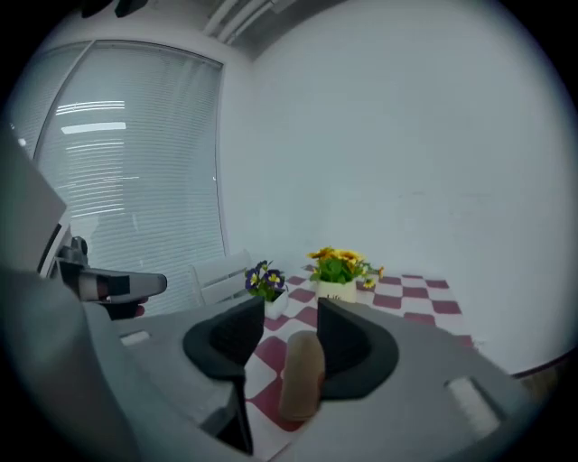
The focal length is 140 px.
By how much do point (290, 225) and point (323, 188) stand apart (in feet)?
0.844

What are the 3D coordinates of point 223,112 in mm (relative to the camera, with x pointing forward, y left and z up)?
(675, 436, 768)

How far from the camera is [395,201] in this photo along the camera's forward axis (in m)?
0.420

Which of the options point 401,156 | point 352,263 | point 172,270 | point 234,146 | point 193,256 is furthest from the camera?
point 234,146

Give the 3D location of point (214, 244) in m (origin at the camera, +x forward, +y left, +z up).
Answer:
(0.715, 0.431, -0.087)

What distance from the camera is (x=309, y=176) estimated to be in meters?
0.617

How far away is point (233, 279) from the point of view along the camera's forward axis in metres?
0.736

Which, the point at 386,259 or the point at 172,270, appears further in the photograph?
the point at 172,270

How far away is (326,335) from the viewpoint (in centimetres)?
8.7

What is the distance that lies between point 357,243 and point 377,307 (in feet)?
0.924

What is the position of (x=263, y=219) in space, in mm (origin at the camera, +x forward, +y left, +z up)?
(823, 166, 61)

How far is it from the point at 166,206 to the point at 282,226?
60.4 centimetres

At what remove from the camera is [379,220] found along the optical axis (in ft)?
1.524

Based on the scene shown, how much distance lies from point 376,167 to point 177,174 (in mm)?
901

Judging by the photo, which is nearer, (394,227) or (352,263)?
(352,263)

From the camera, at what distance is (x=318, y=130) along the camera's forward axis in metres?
0.548

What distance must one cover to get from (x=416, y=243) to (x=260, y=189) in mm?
816

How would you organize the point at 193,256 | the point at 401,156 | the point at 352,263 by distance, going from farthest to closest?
the point at 193,256 → the point at 401,156 → the point at 352,263

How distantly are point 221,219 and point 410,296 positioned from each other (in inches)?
35.65

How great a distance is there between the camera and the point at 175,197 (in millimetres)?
551

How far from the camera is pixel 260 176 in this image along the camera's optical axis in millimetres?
784

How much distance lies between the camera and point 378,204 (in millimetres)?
457

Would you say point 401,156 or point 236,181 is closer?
point 401,156
